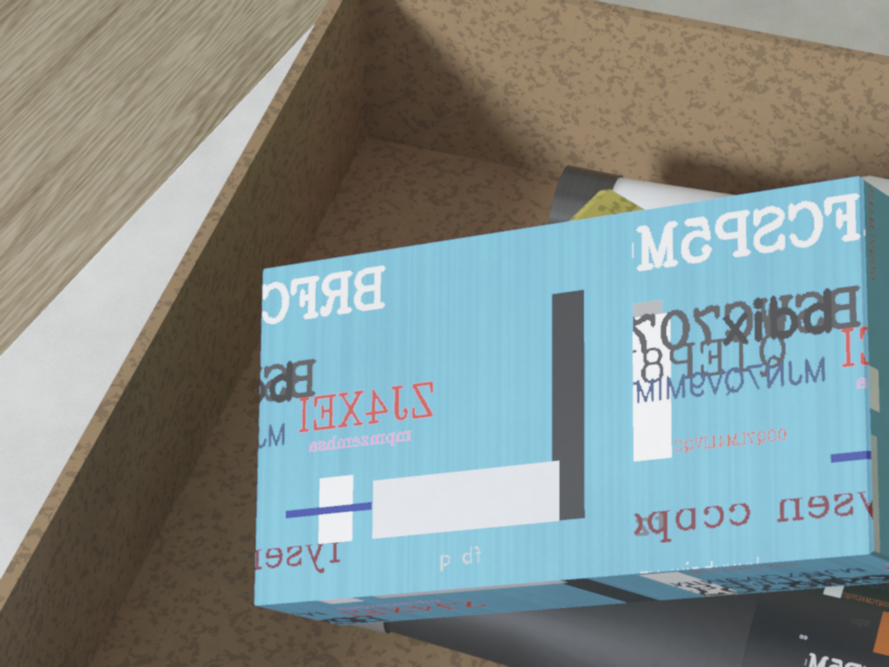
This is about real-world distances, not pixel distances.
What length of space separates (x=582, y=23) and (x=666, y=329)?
0.255 meters

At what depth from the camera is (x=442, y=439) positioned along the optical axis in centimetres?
69.3

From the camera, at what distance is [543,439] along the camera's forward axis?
678 millimetres

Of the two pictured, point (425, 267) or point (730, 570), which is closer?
point (730, 570)

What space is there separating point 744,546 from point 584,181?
0.253 m

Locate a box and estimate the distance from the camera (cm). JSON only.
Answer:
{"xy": [581, 412], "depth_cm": 67.4}

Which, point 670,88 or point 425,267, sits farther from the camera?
point 670,88

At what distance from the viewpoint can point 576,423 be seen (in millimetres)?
674

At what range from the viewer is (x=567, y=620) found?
0.746 meters

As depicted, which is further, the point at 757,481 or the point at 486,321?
the point at 486,321

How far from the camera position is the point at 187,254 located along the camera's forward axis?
81.2cm

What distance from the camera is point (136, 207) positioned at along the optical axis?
224.5 centimetres

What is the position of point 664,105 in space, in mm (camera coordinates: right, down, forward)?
(71, -74, 914)

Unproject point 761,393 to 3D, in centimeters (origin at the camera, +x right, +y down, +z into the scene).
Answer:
(7.3, 1.4, 65.0)

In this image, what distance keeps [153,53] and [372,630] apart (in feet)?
5.357

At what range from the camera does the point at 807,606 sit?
2.401 ft

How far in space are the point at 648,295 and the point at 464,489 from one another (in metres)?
0.066

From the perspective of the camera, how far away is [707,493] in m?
0.652
